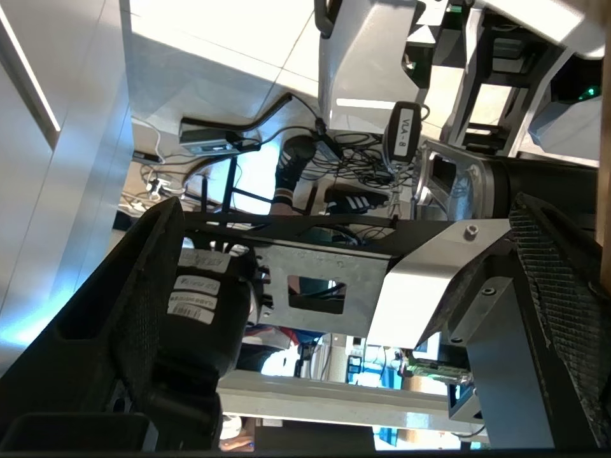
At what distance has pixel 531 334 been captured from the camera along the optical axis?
11.15 inches

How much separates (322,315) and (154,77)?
1.061 meters

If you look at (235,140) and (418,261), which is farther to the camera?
(235,140)

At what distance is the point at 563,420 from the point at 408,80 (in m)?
0.534

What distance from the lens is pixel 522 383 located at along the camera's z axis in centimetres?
28.6

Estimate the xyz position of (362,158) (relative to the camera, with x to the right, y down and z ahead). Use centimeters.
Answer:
(19.4, -24.7, 143.5)

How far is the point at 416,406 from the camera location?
1043mm

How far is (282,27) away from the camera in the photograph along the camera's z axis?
3.119 ft

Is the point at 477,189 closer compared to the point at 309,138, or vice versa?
the point at 477,189

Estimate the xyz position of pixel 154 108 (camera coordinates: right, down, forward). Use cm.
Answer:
(-51.0, -40.4, 137.6)

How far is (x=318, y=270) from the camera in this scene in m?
0.349

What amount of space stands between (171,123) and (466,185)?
4.099 ft

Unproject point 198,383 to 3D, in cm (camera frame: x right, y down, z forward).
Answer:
(-8.4, 12.0, 31.6)

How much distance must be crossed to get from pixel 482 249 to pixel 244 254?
0.643 feet

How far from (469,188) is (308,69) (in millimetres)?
771

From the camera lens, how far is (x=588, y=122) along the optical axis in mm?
667

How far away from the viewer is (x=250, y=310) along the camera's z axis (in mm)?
381

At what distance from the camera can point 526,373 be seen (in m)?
0.281

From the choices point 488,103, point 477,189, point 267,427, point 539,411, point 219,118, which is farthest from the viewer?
point 219,118

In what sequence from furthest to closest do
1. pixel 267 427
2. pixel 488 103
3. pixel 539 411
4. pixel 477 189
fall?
pixel 267 427 > pixel 488 103 > pixel 477 189 > pixel 539 411

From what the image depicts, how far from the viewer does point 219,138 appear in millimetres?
1442

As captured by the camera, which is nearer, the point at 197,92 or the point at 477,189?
the point at 477,189

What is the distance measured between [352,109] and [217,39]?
0.481 meters
